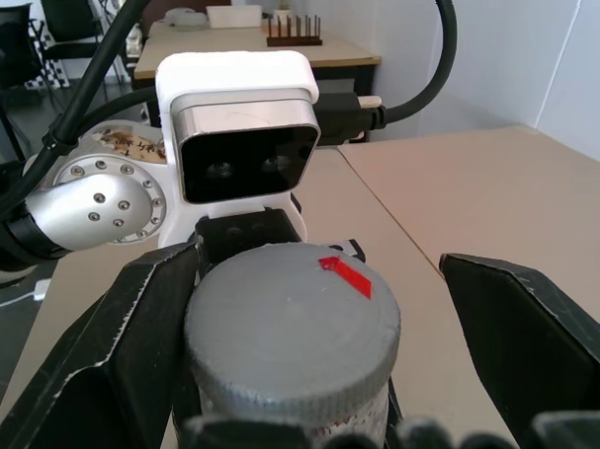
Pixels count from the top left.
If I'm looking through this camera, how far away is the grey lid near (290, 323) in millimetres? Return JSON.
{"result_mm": 82}
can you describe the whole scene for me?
A jar with a grey screw lid marked by a red arrow sits between dark gripper fingers in the foreground. Behind it is another robot arm carrying a camera in a white mount, with black cables looping around it. Further back there's another table with a few items on it, and some dark chairs off to the left.
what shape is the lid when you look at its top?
The top of the lid is round.
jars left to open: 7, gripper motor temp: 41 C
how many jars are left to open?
There are 7 jars left to open.
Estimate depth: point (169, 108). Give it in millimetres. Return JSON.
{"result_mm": 115}
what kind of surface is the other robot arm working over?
It's working over a light tan tabletop with a seam running across it.
